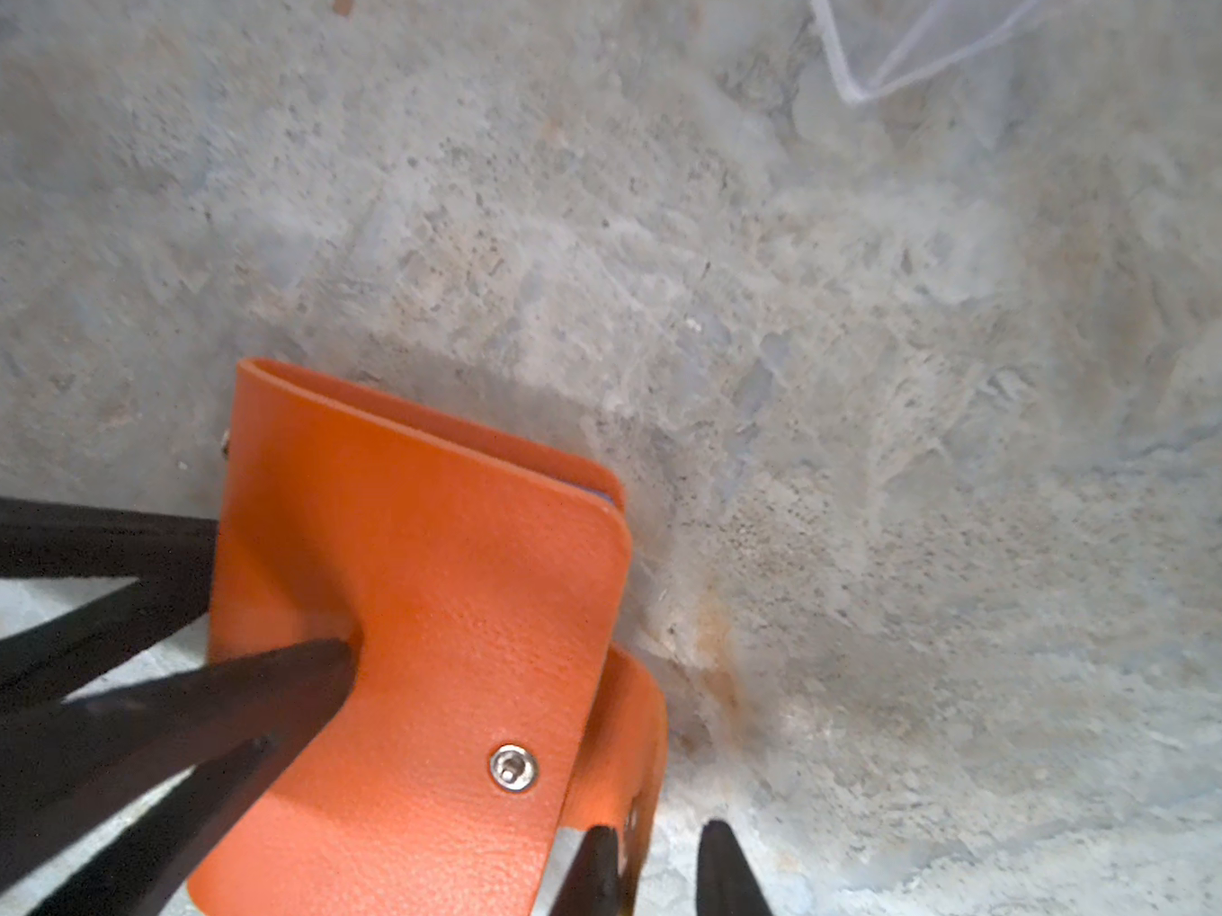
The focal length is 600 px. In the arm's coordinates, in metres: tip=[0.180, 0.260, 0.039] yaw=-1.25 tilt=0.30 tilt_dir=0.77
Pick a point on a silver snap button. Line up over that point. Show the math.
Silver snap button: at (512, 761)
Going straight down, the gripper lands at: (647, 828)
Gap right in the image ≈ -0.023 m
Gap up in the image ≈ 0.009 m
Image right, in the arm's axes = (cos(yaw), sin(yaw)) = (cos(-1.25), sin(-1.25)) = (0.315, -0.949)
Image up, in the arm's axes = (-sin(yaw), cos(yaw)) = (0.949, 0.315)
Move = gap right * image right + gap up * image up = -0.023 * (0.315, -0.949) + 0.009 * (0.949, 0.315) = (0.001, 0.025) m
Target = tip + move = (0.180, 0.260) + (0.001, 0.025) = (0.181, 0.285) m
Length of the move = sqrt(0.001^2 + 0.025^2) = 0.025 m
Lined up to begin with (within 0.02 m)? 0.025 >= 0.02, so no
